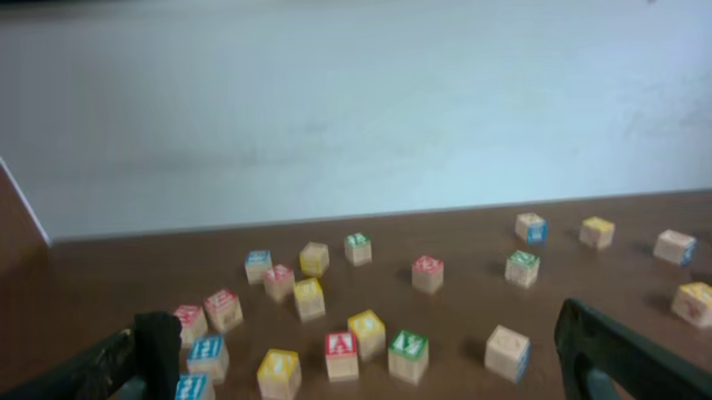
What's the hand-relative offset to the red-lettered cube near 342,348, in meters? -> 0.014 meters to the left, 0.210 meters down, 0.180 meters forward.
